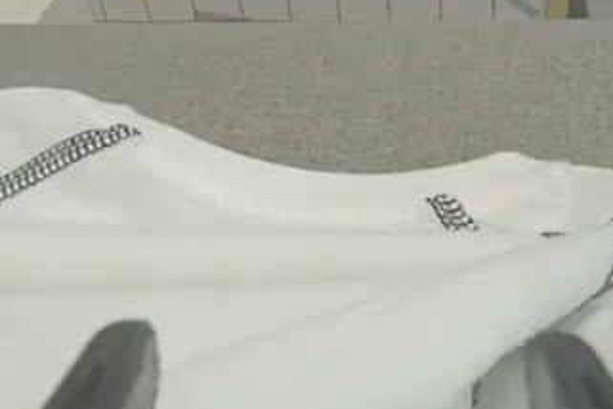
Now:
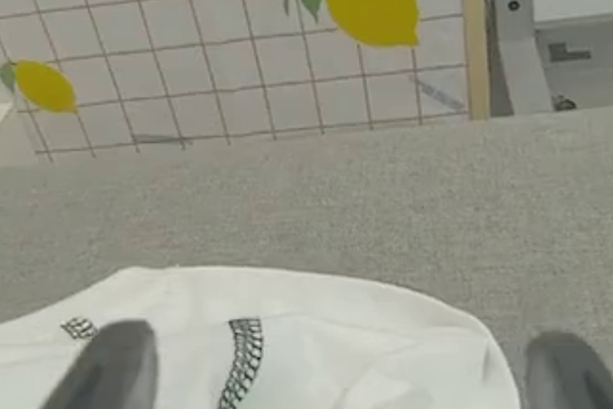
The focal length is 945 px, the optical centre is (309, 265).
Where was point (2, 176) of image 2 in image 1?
[92, 32]
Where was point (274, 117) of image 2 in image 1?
[342, 7]
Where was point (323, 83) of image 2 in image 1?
out of view
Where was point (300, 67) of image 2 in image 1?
out of view
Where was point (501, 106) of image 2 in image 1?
[575, 17]
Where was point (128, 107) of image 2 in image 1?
out of view
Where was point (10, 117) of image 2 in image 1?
out of view
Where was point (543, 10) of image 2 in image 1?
out of view
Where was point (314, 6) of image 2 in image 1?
out of view
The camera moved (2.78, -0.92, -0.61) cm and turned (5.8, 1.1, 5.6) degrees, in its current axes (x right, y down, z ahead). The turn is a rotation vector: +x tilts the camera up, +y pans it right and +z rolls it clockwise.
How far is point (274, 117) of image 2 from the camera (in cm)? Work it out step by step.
Same point in image 1: (342, 7)
Lens distortion: small
With the camera's turn undone = (342, 7) rotated by (-5.8, -1.1, -5.6) degrees = (303, 106)
Shift in x = 303 - 274 = 29 px
Pixels from centre = 303 - 309 = -6 px
Depth = (focal length * move right - pixels from centre * move ahead) / shift = (945 * 2.78 - (-6) * (-0.61)) / 29 = (2627.1 - 3.66) / 29 = 2623.44 / 29 = 90.5 cm
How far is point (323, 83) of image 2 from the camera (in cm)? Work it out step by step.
Same point in image 1: out of view, so can't triangulate
Depth by eye ~ 90.0 cm
